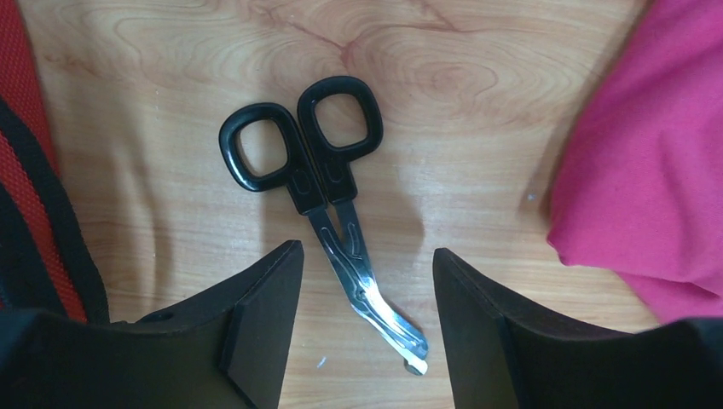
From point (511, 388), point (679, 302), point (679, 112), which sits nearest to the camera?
point (511, 388)

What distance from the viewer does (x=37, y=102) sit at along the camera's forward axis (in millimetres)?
128

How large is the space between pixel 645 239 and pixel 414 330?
0.10 m

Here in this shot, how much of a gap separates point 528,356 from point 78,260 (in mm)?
131

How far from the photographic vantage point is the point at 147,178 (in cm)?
14.4

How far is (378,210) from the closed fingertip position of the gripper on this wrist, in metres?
0.02

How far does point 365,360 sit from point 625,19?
18.6 cm

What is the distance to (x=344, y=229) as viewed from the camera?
6.15 inches

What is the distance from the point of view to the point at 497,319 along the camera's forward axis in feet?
0.26

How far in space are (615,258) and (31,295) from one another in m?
0.20

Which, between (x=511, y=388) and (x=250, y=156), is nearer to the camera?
(x=511, y=388)

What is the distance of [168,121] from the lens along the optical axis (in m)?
0.14

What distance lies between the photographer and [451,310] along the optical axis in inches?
4.57

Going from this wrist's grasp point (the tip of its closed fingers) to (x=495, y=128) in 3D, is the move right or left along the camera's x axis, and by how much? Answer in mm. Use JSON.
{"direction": "right", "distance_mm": 54}

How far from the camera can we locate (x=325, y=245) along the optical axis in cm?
15.7

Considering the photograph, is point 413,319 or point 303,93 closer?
point 303,93

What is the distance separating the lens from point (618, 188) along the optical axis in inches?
5.55

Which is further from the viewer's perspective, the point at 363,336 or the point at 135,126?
the point at 363,336

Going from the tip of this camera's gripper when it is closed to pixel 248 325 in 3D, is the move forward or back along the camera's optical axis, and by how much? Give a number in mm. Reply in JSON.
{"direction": "back", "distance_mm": 64}

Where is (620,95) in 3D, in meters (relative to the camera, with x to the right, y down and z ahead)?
(0.097, -0.043, 0.140)

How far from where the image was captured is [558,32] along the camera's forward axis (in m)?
0.14

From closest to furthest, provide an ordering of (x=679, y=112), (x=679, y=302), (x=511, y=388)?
1. (x=511, y=388)
2. (x=679, y=112)
3. (x=679, y=302)

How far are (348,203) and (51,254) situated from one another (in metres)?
0.10

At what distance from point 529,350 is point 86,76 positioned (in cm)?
16.3

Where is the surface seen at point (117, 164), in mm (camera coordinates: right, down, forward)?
(-97, -17, 141)

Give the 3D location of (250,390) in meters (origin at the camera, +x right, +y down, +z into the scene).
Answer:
(-0.028, 0.044, 0.088)

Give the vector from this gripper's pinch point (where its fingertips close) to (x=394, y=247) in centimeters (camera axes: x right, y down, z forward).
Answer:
(1.2, -0.1, 1.4)
